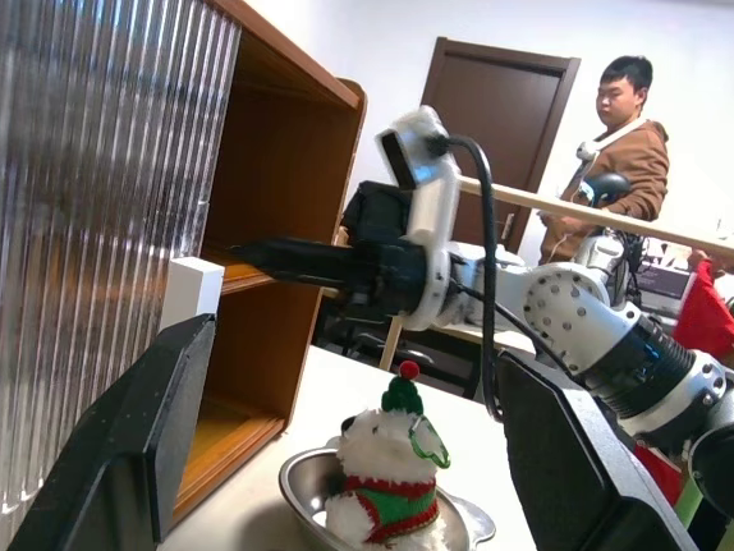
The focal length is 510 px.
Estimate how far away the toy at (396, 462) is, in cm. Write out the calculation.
Actual size ≈ 7.5 cm
Edge pixels: (341, 464), (449, 461)
Size in pixels = sqrt((449 - 341)^2 + (464 - 461)^2) = 108 px
Distance = focal length * actual size / size in pixels = 510 * 7.5 / 108 = 35.4 cm
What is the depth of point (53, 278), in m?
0.183
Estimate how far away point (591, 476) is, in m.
0.075
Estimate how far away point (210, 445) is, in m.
0.430
